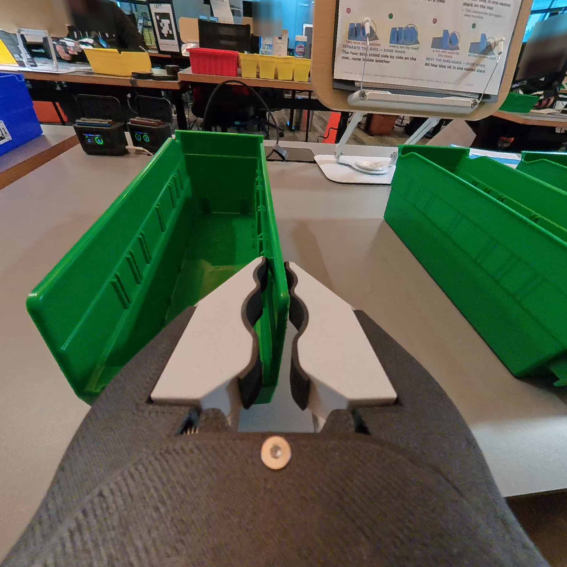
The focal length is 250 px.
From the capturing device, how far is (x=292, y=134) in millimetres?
3683

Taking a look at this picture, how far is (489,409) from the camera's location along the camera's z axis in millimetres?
186

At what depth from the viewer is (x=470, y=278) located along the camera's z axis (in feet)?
0.79

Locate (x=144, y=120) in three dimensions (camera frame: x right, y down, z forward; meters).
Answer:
(-0.286, -0.334, 0.504)

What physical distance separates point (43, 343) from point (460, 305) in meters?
0.37

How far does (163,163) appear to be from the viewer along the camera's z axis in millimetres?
236

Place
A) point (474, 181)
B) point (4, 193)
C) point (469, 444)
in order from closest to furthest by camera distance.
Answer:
point (469, 444), point (474, 181), point (4, 193)

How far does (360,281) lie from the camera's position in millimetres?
280

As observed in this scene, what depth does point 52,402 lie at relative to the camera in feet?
0.53

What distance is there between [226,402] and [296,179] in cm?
48.2

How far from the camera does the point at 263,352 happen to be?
159 millimetres

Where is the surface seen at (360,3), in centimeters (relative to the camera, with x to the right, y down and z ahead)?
(10.8, -39.7, 35.3)

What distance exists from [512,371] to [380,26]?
47.6 cm

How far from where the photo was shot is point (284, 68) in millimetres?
1455

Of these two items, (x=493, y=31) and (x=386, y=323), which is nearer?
(x=386, y=323)

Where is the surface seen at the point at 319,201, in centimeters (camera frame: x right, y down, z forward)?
(6.1, -14.0, 42.4)

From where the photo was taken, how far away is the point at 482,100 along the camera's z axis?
417 mm

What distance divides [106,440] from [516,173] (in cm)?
41.0

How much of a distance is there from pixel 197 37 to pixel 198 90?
1.89m

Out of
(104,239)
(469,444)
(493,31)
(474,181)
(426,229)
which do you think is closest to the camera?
(469,444)

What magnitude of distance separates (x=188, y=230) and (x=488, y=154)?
0.89 m

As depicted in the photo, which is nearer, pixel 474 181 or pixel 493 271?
pixel 493 271

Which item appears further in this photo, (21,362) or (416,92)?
(416,92)
